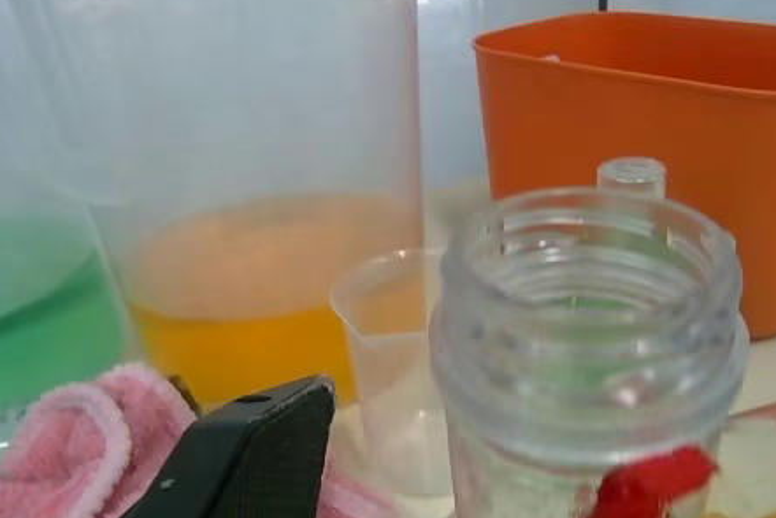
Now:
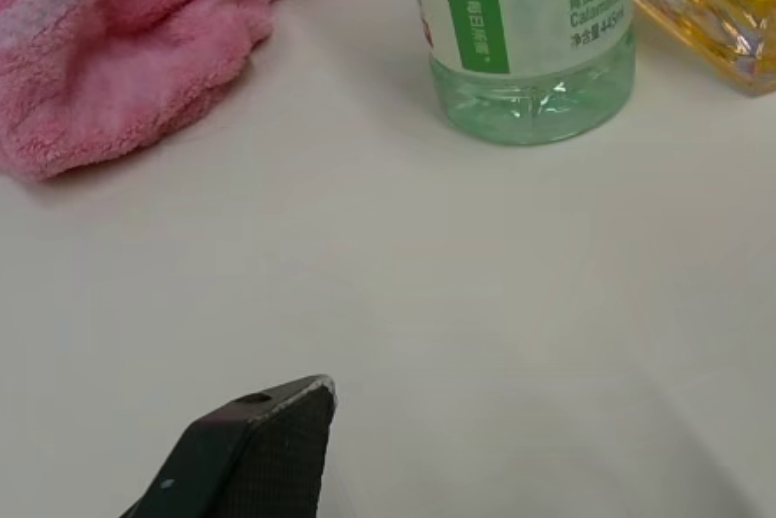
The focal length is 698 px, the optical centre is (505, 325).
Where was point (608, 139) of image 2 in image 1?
out of view
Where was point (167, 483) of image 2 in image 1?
on the gripper
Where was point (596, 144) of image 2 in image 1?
out of view
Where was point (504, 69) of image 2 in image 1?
out of view
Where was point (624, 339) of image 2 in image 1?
out of view
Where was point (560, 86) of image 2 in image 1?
out of view
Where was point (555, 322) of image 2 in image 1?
out of view
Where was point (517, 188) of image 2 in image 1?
out of view
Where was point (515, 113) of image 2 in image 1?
out of view
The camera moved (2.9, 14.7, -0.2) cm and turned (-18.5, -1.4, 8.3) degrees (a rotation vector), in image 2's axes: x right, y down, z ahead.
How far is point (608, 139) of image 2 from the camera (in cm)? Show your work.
Same point in image 1: out of view, so can't triangulate
Estimated depth ~ 21.3 cm
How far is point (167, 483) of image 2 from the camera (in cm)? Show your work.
Same point in image 1: it moves with the camera, so can't triangulate
Estimated depth ~ 6.7 cm
